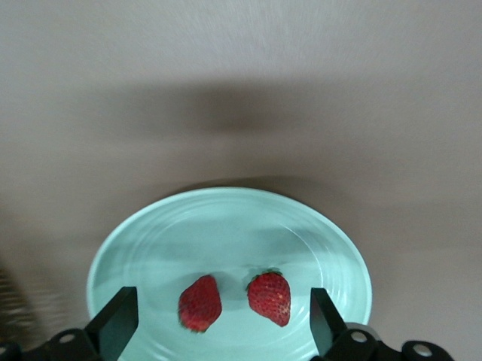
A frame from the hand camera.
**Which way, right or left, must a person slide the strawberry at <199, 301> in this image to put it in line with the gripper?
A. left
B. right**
B

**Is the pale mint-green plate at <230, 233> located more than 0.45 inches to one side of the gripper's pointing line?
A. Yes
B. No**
A

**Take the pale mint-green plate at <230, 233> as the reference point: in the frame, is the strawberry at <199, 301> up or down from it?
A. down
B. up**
A

